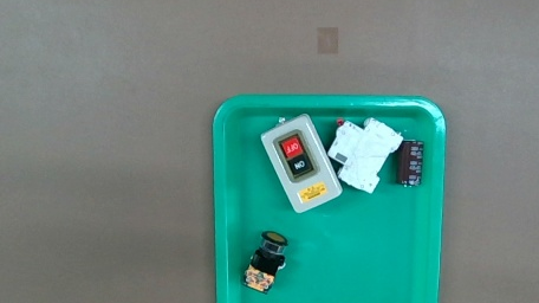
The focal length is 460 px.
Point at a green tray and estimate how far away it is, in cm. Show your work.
Position in the image: (354, 300)
Edges: (215, 232), (440, 234)
Size in the image = sqrt((440 - 215)**2 + (234 - 232)**2) = 225 px
Actual size ~ 26.2 cm
Distance = focal length * actual size / size in the image = 460 * 26.2 / 225 = 53.6 cm
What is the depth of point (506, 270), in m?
0.568
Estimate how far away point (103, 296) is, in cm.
57.6
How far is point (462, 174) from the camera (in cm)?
55.1
